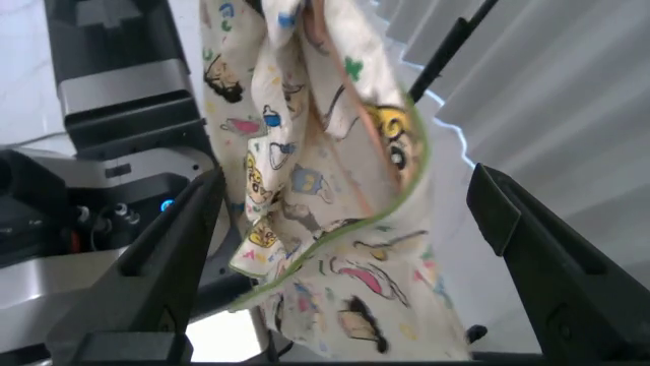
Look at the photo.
**What's the straight distance from the spot at pixel (607, 239) over to the spot at pixel (223, 304) in centimeters? A rough figure will do. Leave out the unit.**
129

**What's the straight distance from the spot at pixel (569, 183) over to the spot at pixel (62, 25) in centimeters? A rough figure will do. Leave out the unit.**
143

**What's the straight distance from the spot at pixel (486, 330) over to the spot at pixel (549, 46) in centimeters? A rough figure will do. Leave out the unit.**
101

**Tell me the distance from the viewpoint to the spot at pixel (223, 304). (Unit: centimeters) A rough figure will do. Leave out the unit.**
34

**The spot at pixel (486, 330) or the spot at pixel (62, 25), which one's closer?**
spot at pixel (62, 25)

